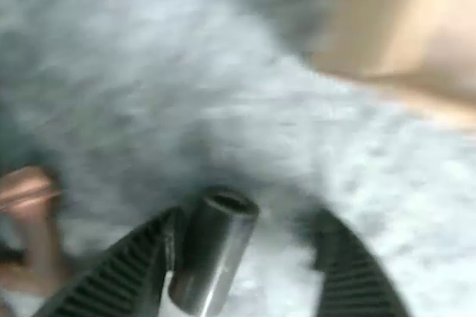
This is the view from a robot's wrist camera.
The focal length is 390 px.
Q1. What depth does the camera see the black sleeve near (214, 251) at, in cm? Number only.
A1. 11

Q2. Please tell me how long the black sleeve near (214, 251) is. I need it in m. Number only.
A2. 0.04

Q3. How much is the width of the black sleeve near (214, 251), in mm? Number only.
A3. 17

